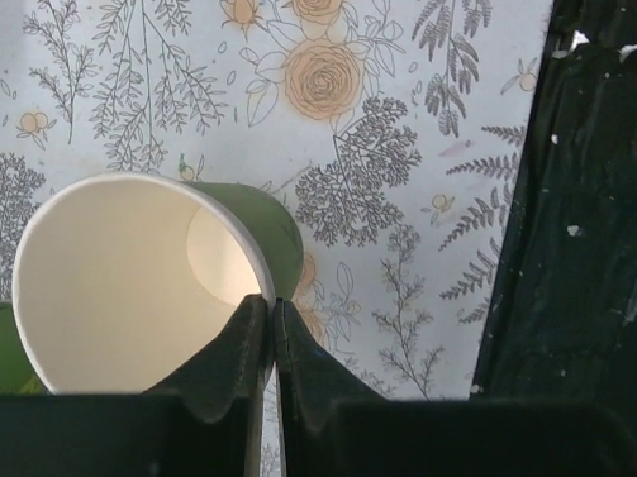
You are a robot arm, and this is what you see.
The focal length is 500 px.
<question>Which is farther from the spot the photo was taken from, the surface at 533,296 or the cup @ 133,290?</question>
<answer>Farther: the surface at 533,296</answer>
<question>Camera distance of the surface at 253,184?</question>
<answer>The surface at 253,184 sits about 10.9 inches away.</answer>
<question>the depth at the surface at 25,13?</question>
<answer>9.8 inches or so.</answer>
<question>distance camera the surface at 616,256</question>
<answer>That's 11.3 inches.</answer>
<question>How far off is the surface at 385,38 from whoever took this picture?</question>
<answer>10.0 inches from the camera.</answer>
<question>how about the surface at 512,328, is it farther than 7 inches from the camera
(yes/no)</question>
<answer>yes</answer>
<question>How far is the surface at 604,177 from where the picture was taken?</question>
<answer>I'd estimate 10.9 inches.</answer>
